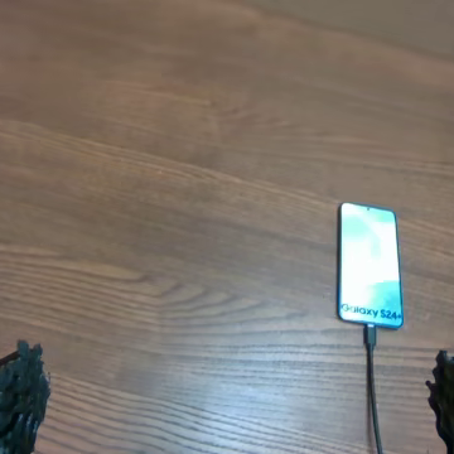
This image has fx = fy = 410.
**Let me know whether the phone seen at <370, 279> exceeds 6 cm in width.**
yes

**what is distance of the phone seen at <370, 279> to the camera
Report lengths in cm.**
48.2 cm

